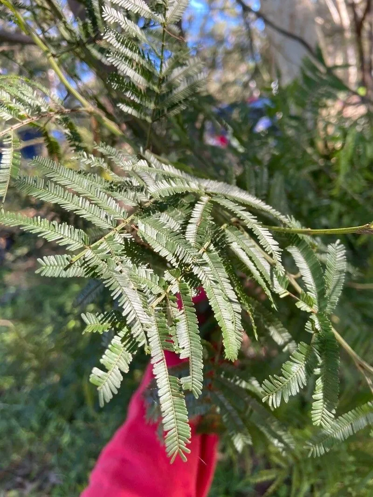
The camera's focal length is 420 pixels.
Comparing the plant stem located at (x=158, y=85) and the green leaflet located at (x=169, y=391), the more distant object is the plant stem.
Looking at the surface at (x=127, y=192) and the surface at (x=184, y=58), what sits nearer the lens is the surface at (x=127, y=192).
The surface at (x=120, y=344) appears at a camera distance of 150 millimeters.
